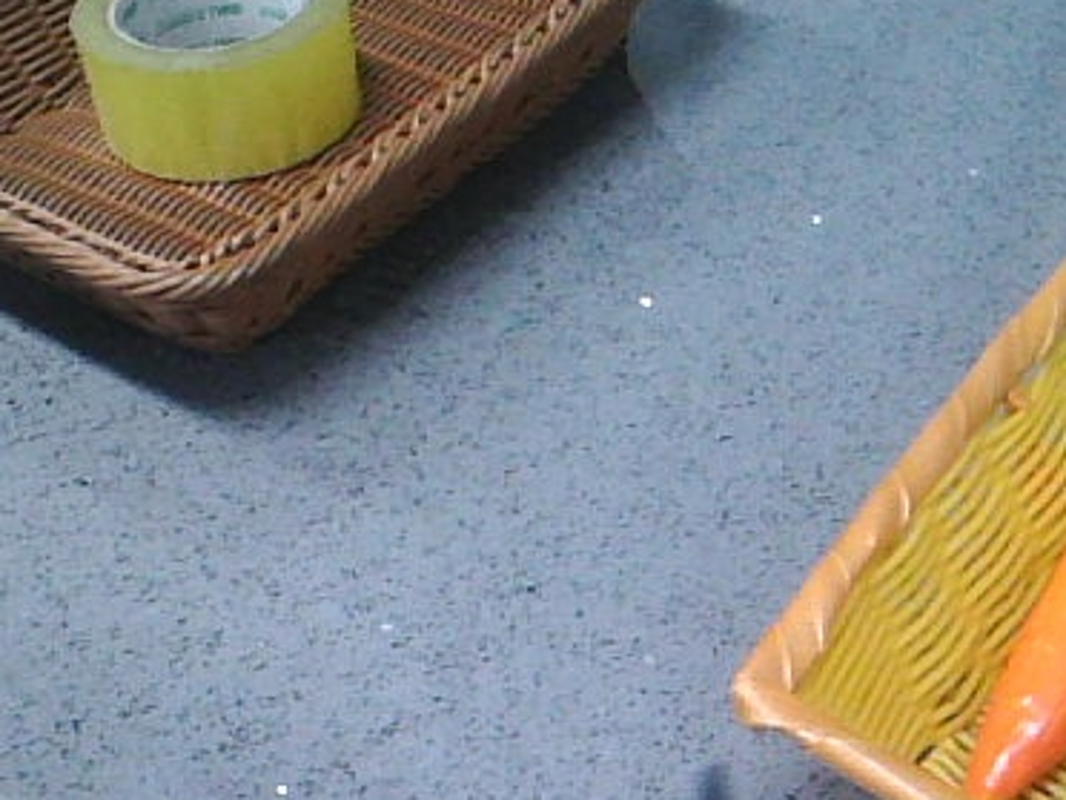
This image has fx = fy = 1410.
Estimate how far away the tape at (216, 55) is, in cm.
55.7
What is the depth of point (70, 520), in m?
0.468
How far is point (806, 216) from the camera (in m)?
0.561
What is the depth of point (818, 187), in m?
0.573
